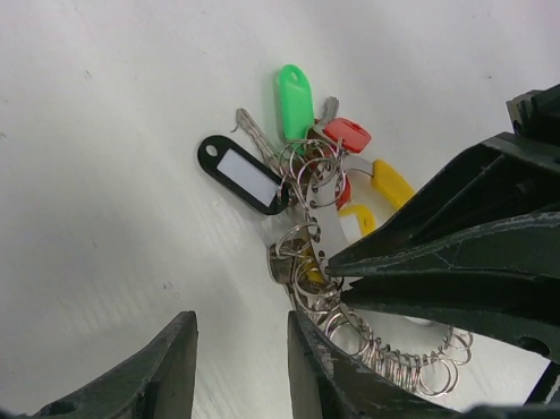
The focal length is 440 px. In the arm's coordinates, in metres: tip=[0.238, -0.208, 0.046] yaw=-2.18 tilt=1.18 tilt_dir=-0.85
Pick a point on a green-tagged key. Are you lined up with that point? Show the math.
Green-tagged key: at (294, 88)
Going straight down, the gripper lands at: (195, 329)
Error right in the image ≈ 0.045 m
Error up in the image ≈ 0.119 m
Image right, in the arm's axes = (cos(yaw), sin(yaw)) = (cos(-2.18), sin(-2.18)) = (-0.572, -0.820)
Image up, in the arm's axes = (-sin(yaw), cos(yaw)) = (0.820, -0.572)
Move = error right × image right + error up × image up = 0.045 × (-0.572, -0.820) + 0.119 × (0.820, -0.572) = (0.072, -0.105) m
Goal = tip + move = (0.238, -0.208) + (0.072, -0.105) = (0.310, -0.313) m
Length of the move = √(0.072² + (-0.105)²) = 0.127 m
Lined up (within 0.02 m)? 0.127 ≥ 0.02, so no
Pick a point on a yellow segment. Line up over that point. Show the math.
Yellow segment: at (388, 181)
Going straight down, the gripper lands at: (195, 329)
Error right in the image ≈ 0.104 m
Error up in the image ≈ 0.082 m
Image right, in the arm's axes = (cos(yaw), sin(yaw)) = (cos(-2.18), sin(-2.18)) = (-0.572, -0.820)
Image up, in the arm's axes = (-sin(yaw), cos(yaw)) = (0.820, -0.572)
Move = error right × image right + error up × image up = 0.104 × (-0.572, -0.820) + 0.082 × (0.820, -0.572) = (0.008, -0.132) m
Goal = tip + move = (0.238, -0.208) + (0.008, -0.132) = (0.246, -0.340) m
Length of the move = √(0.008² + (-0.132)²) = 0.132 m
Lined up before moving (within 0.02 m)? 0.132 ≥ 0.02, so no
